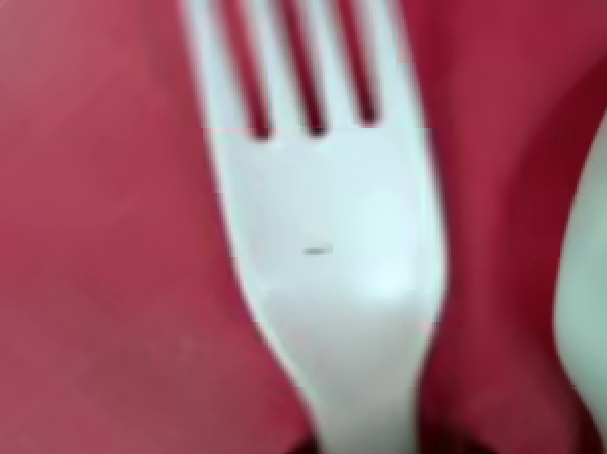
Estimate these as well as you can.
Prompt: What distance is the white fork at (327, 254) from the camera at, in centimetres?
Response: Somewhere near 7.8 centimetres.

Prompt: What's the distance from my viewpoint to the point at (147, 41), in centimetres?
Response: I'd estimate 8.0 centimetres.

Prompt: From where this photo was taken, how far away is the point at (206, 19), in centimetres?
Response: 7.5 centimetres.

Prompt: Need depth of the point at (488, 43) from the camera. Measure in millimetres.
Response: About 74 millimetres from the camera.

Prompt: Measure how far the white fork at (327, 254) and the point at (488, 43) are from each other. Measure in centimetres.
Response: roughly 3.1 centimetres

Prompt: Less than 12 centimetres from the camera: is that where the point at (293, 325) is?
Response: Yes.

